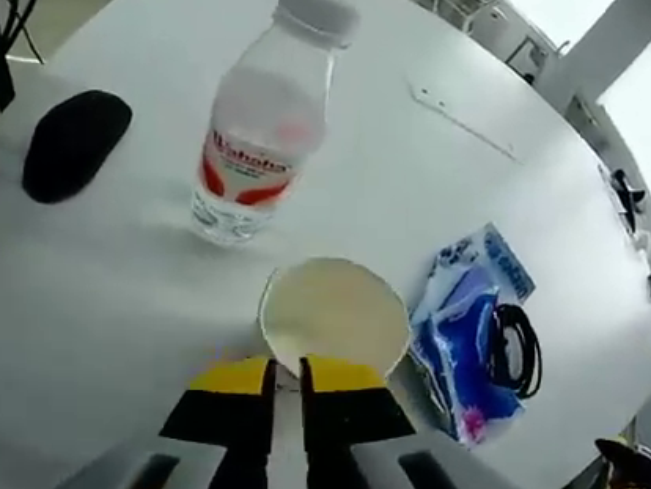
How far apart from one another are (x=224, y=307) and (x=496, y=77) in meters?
0.919

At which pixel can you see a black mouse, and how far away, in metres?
(76, 143), 0.172 metres

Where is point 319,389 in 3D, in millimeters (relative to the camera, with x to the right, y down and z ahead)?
(-1, 41, 89)

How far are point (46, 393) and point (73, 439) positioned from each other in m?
0.032

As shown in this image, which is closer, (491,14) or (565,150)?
(565,150)

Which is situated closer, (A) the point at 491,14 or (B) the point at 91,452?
(B) the point at 91,452

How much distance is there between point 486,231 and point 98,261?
0.369 metres

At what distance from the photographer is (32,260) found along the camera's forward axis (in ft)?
0.501

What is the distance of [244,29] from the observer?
1.133 ft

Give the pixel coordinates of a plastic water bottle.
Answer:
(266, 120)

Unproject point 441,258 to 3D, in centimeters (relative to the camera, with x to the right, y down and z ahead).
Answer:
(11.1, 1.5, 30.5)

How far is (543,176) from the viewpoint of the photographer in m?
0.576

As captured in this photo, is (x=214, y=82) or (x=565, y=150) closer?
(x=214, y=82)

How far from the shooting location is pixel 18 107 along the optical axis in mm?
174

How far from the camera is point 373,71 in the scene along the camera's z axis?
0.424 m

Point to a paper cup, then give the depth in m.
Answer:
(334, 315), 0.142 m

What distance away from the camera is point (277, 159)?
0.452 ft

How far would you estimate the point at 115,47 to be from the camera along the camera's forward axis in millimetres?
246

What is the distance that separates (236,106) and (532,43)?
11.190 feet

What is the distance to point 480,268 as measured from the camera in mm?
325

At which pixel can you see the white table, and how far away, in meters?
(58, 308), 0.153 meters
